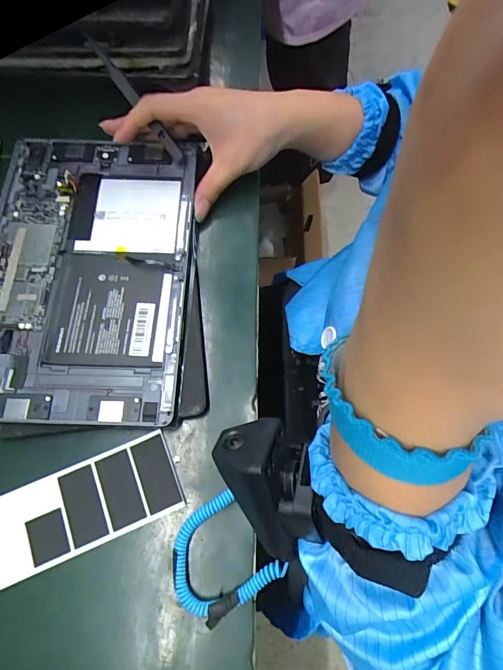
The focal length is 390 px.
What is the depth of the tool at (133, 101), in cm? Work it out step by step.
Edge pixels: (87, 37), (180, 161)
Physical size across the line of sight ≈ 12.7 cm
Size in the image = √((180 − 87)² + (161 − 37)²) = 155 px
Depth = focal length × physical size ÷ size in the image = 390 × 12.7 ÷ 155 = 32.0 cm
